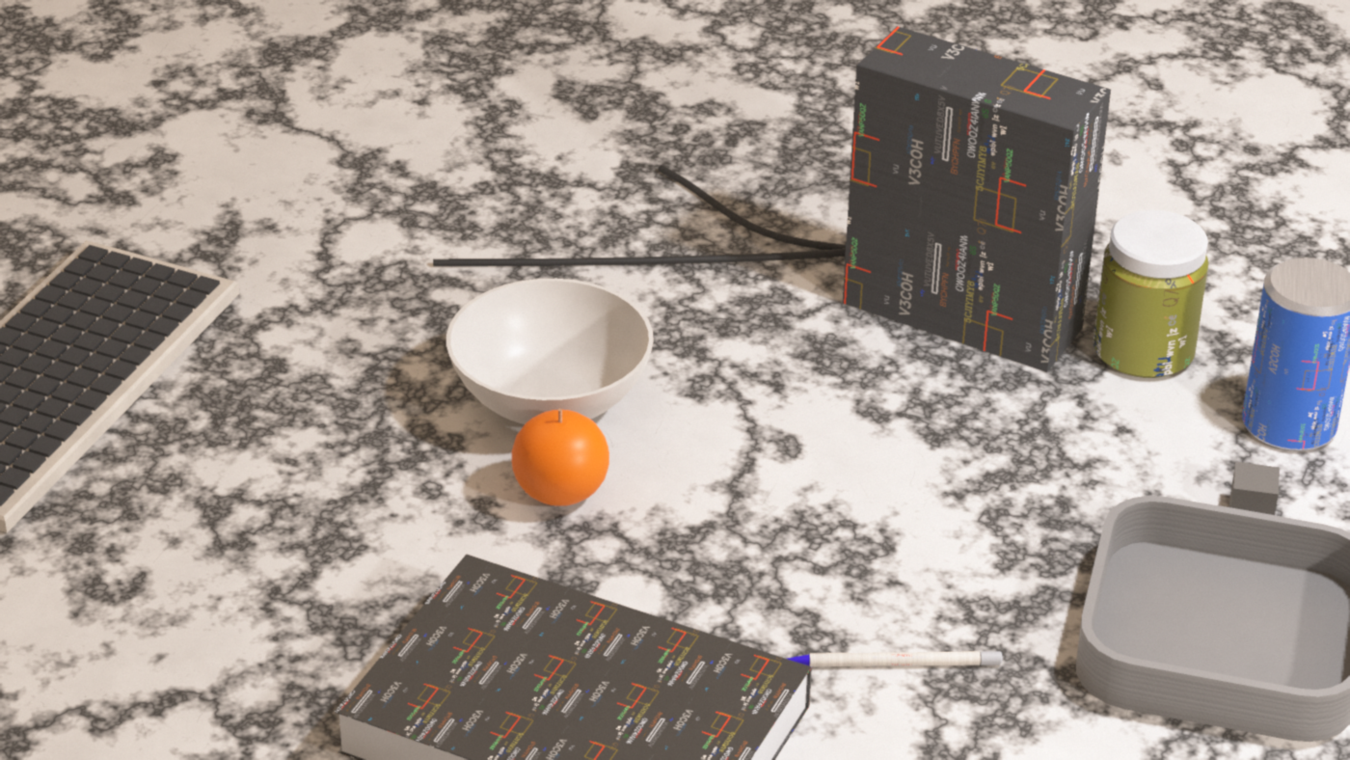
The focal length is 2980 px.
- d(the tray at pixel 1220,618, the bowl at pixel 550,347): 52 cm
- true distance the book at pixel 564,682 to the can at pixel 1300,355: 56 cm
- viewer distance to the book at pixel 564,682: 181 cm
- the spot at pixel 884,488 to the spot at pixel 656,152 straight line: 45 cm
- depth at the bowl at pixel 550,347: 212 cm
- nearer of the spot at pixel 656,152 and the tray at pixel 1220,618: the tray at pixel 1220,618
